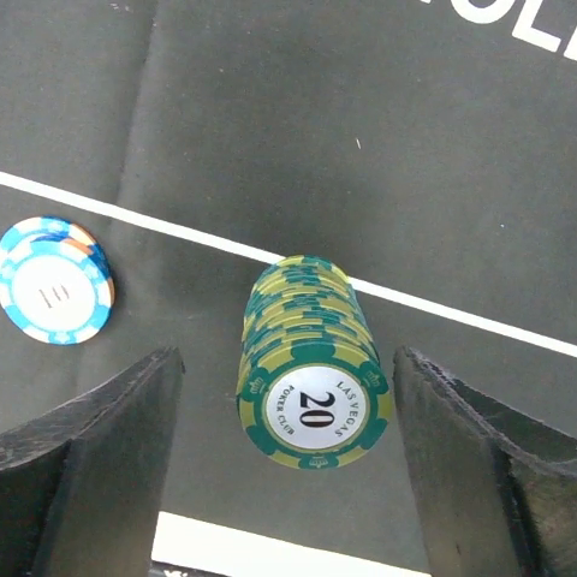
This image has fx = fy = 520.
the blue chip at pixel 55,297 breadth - 4.0 cm.
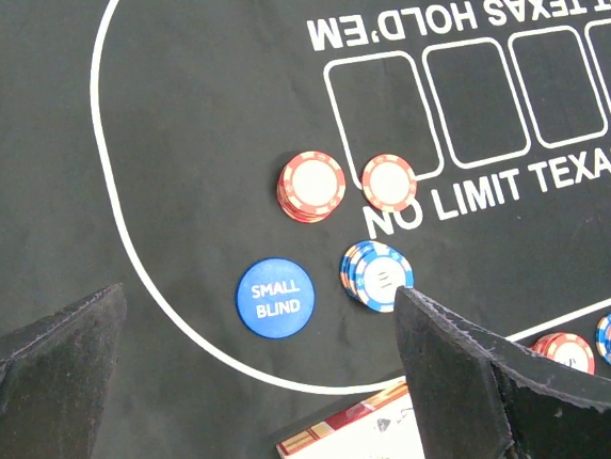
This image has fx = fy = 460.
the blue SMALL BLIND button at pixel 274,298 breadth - 4.9 cm.
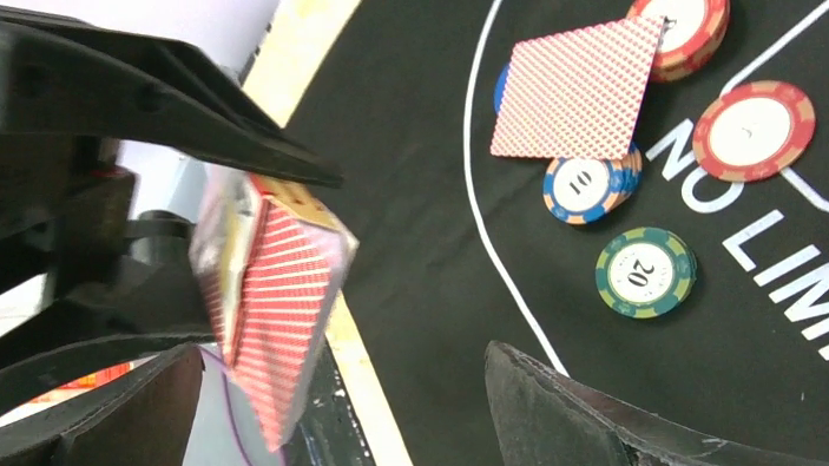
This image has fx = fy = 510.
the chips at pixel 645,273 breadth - 4.1 cm.
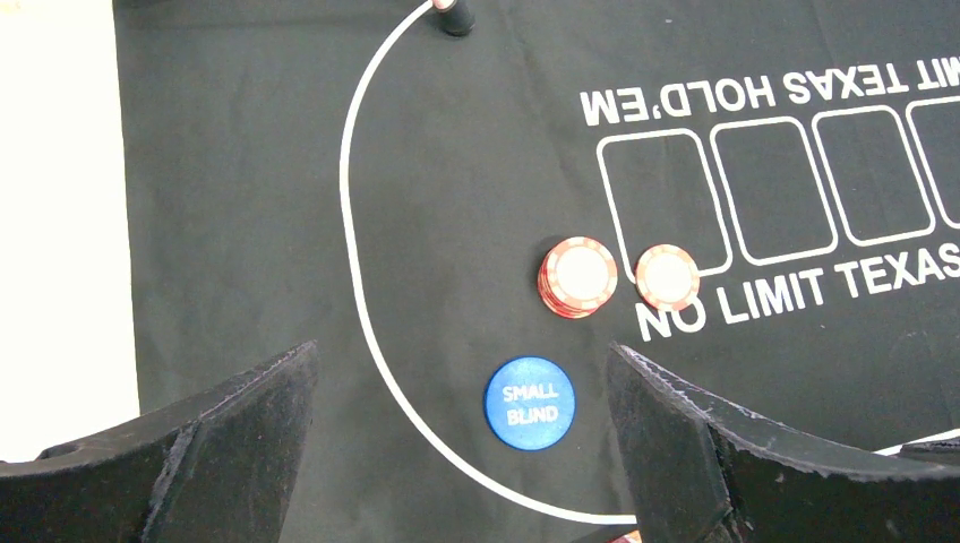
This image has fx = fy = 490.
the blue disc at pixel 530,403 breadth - 4.9 cm.
